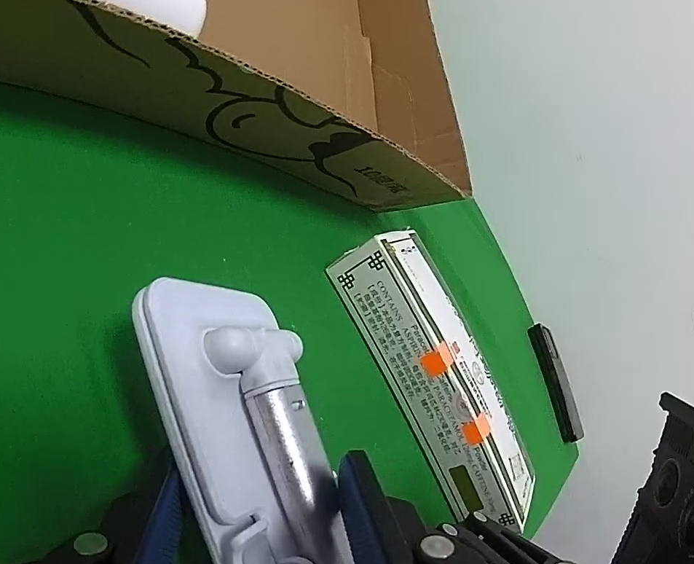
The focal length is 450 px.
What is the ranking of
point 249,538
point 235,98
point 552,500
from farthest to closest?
point 552,500 → point 235,98 → point 249,538

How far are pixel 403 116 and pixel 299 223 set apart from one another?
0.465 feet

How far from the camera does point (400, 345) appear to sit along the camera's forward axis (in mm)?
213

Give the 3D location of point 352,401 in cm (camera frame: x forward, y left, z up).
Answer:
(19.2, -0.3, -5.2)

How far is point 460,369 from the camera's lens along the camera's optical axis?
21.3cm

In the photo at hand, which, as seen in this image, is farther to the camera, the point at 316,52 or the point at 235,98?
the point at 316,52

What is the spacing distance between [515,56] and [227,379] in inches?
31.87

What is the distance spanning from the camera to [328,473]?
11.5 cm

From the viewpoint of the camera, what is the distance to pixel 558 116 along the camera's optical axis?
2.111 ft

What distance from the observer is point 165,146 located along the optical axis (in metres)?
0.176

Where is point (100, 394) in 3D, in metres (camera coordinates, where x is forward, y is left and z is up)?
(0.107, 0.067, -0.030)

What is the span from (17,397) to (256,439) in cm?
6.4

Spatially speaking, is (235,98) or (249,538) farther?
(235,98)

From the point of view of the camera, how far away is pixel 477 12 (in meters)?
0.761

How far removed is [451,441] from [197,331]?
0.150m

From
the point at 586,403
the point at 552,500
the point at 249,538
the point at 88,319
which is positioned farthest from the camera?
the point at 586,403

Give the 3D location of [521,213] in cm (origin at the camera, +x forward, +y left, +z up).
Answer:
(67.3, -27.8, 11.2)

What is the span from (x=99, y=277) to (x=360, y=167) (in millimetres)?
143

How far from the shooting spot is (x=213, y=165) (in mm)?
194

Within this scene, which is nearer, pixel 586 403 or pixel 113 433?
pixel 113 433

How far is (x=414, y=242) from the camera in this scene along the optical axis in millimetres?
240

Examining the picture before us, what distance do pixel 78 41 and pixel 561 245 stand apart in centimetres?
65.7

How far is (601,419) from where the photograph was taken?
0.550m
